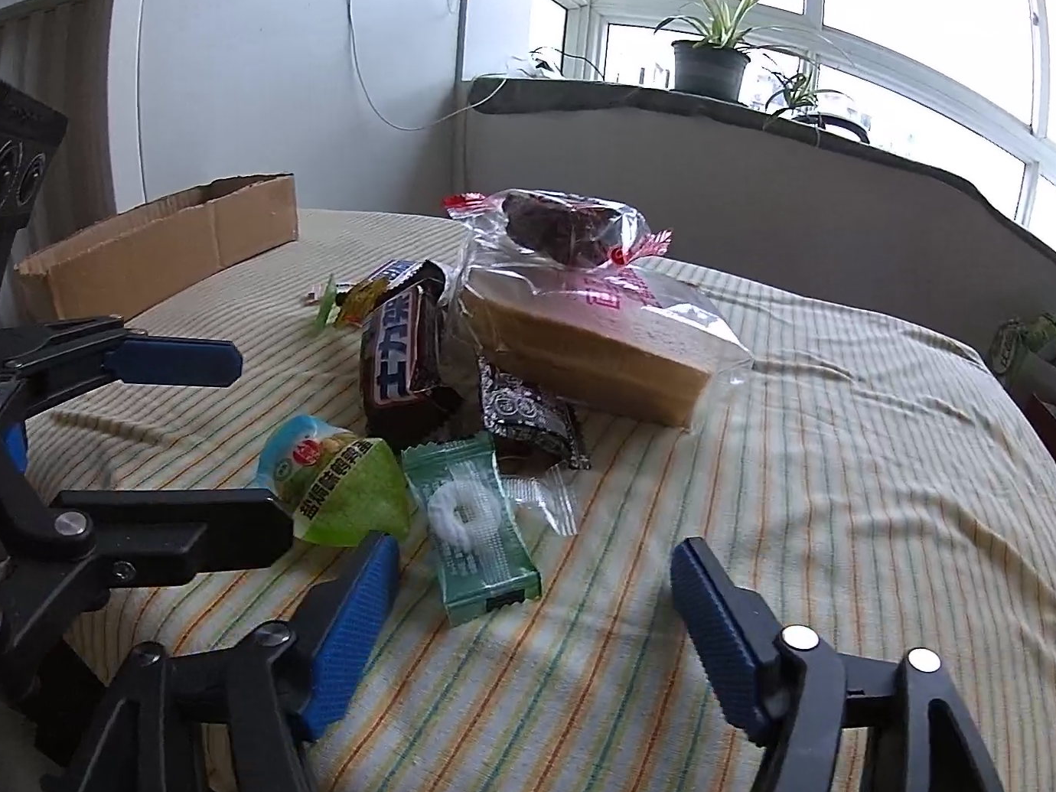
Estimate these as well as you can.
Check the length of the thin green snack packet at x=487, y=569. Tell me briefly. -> Best guess, 4.5 centimeters.
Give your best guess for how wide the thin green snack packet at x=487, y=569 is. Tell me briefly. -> The thin green snack packet at x=487, y=569: about 2.2 centimeters.
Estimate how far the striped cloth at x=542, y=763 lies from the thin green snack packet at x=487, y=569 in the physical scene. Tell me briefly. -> Around 4.9 centimeters.
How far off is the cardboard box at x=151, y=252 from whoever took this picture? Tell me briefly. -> Somewhere near 23.9 centimeters.
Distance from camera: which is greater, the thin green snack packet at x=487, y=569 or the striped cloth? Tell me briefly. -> Looks like the thin green snack packet.
